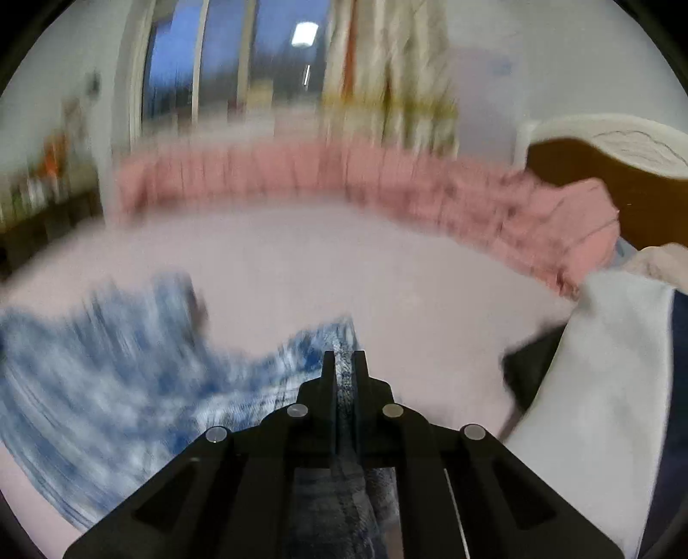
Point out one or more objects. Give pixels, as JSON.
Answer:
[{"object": "headboard", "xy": [602, 159]}]

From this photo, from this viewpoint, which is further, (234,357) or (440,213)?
(440,213)

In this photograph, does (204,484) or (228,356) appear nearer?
(204,484)

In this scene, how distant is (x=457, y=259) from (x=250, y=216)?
1.663ft

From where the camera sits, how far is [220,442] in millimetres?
60

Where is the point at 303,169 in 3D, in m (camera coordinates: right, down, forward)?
(-0.131, -0.396, 0.800)

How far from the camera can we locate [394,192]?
673 mm

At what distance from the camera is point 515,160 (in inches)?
41.03

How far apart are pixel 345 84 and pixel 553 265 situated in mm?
953

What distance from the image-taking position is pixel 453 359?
0.807 feet

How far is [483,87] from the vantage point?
869mm

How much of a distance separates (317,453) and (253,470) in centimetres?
2.0

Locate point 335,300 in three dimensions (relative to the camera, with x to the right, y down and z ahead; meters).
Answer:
(-0.010, 0.013, 0.333)

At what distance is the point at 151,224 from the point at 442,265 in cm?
79.2

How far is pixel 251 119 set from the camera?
0.952m

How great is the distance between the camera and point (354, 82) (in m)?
0.792

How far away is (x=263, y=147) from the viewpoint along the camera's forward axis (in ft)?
2.580

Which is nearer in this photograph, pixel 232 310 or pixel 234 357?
pixel 234 357
